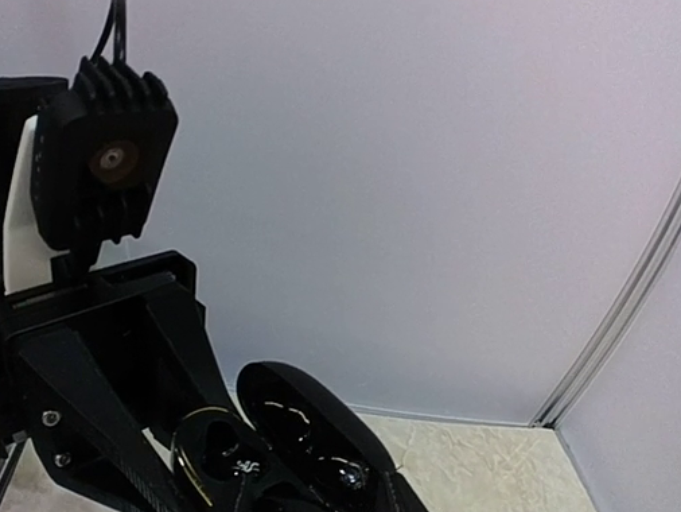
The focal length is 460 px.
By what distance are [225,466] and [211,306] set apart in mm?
442

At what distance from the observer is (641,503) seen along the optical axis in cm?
46.0

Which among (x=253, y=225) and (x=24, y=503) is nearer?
(x=24, y=503)

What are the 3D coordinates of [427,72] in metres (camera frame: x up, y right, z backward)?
(0.184, 0.089, -0.432)

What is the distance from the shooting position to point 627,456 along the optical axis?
0.515 meters

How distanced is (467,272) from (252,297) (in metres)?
0.260

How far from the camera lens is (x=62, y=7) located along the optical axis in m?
0.348

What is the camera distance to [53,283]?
0.143 m

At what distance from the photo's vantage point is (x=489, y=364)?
629 mm

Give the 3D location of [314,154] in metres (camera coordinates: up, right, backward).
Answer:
(0.103, -0.026, -0.459)

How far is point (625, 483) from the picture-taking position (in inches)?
19.70

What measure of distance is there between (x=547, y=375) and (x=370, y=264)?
1.209 ft

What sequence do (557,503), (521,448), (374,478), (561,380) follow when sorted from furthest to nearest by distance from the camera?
(561,380) → (521,448) → (557,503) → (374,478)

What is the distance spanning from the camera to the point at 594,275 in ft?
1.910

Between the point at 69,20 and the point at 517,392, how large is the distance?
30.38 inches

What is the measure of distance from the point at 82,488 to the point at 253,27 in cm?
39.6

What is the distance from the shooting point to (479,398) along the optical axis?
25.98 inches

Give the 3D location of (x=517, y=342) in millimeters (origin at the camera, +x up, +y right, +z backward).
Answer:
(-123, 254, -618)

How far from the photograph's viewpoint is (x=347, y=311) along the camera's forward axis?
0.551m

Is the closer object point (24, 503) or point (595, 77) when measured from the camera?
point (24, 503)

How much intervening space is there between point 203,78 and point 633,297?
63.5cm

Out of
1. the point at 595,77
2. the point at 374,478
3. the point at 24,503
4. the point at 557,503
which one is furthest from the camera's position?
the point at 557,503

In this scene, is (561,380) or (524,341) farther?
(561,380)
